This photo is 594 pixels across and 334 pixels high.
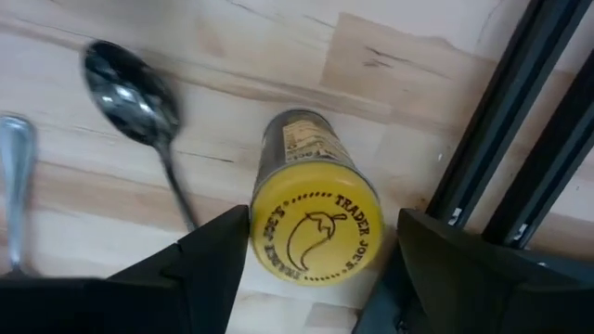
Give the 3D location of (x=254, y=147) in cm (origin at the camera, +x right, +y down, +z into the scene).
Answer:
(-2.9, -1.4, 20.4)

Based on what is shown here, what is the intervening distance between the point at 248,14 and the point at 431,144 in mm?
147

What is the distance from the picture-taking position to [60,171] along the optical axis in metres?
0.204

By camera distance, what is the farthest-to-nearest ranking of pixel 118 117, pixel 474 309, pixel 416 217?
1. pixel 118 117
2. pixel 416 217
3. pixel 474 309

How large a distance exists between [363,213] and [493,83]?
155mm

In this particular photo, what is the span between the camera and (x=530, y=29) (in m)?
0.177

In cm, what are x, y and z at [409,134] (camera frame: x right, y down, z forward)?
(7.8, -2.3, 20.8)

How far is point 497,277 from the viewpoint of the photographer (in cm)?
6.0

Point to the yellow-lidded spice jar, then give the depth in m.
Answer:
(314, 223), 0.103 m

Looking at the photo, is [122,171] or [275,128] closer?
[275,128]

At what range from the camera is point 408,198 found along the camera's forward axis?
0.226 m

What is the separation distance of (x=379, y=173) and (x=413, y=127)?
0.130ft

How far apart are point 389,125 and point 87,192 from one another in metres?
0.215

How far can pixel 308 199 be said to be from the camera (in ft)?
0.330

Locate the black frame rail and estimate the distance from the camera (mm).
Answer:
(545,153), 208 mm

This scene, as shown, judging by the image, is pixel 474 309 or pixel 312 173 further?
pixel 312 173

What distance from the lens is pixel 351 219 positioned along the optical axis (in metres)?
0.104

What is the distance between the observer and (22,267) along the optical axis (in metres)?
0.230

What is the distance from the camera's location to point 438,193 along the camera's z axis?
0.727 ft
